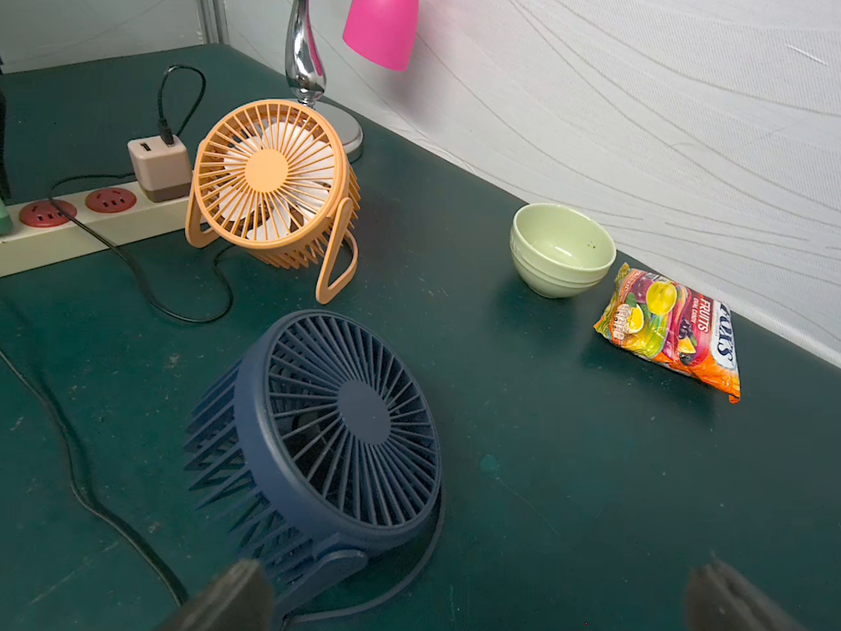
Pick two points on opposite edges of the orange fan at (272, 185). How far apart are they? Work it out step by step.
Real size ≈ 14.3 cm
Edge pixels: (198, 152), (350, 221)
Apparent size = √((350 - 198)² + (221 - 152)²) = 167 px
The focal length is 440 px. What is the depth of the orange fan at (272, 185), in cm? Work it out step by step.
Depth = focal length · real size / apparent size = 440 · 14.3 / 167 = 37.7 cm
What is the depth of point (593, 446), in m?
0.386
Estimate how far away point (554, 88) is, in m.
0.572
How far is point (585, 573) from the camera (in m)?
0.312
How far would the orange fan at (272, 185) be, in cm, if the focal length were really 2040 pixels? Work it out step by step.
Depth = focal length · real size / apparent size = 2040 · 14.3 / 167 = 174.7 cm
